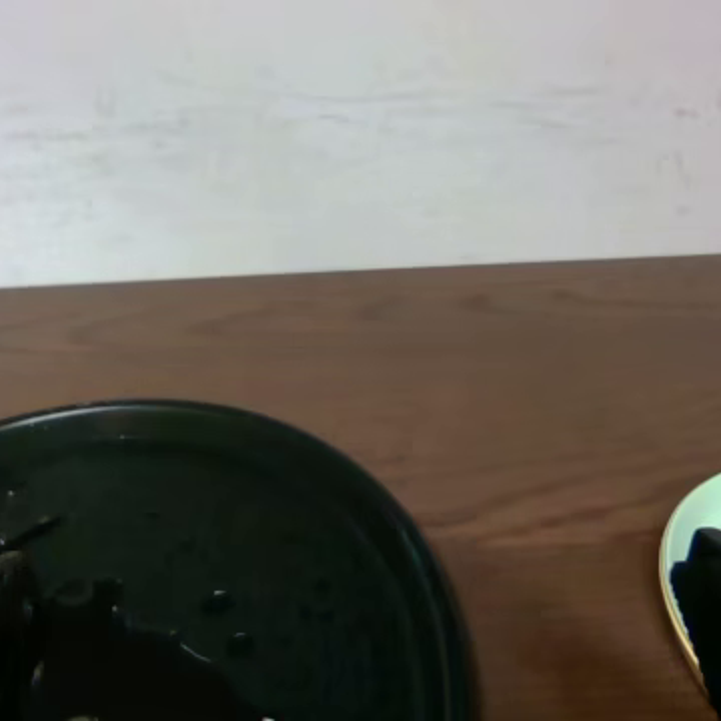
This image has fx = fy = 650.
Moving forward 9.2 centimeters along where it's aimed, does the hand stay short of the black tray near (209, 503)? (Y/N) Y
Must the jaws be moved left so they line up with the black tray? (Y/N) Y
